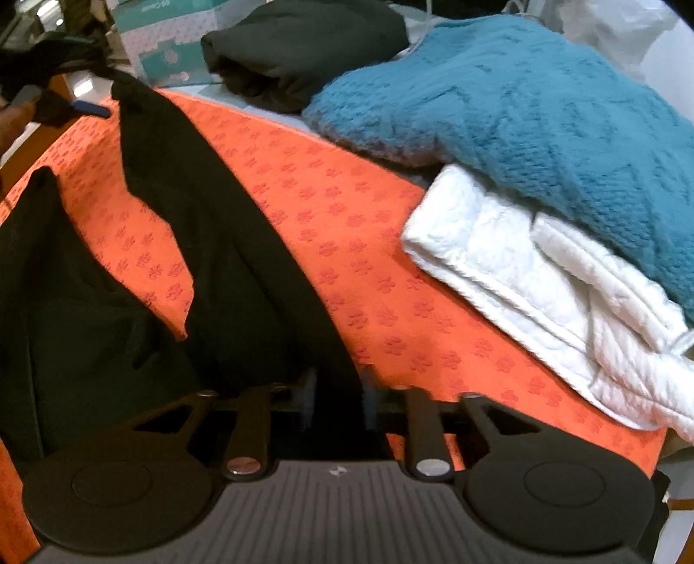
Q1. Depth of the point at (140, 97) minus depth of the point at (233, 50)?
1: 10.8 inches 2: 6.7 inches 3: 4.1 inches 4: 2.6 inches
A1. 4

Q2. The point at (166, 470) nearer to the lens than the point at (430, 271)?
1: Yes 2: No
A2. 1

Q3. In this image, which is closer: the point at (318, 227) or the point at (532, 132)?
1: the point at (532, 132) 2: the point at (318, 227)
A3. 1

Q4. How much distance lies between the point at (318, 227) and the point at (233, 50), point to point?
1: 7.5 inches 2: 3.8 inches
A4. 1

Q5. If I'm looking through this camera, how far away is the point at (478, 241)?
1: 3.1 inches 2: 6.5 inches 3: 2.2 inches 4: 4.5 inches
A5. 2

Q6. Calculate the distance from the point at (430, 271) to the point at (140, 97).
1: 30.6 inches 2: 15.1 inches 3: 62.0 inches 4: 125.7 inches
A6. 2

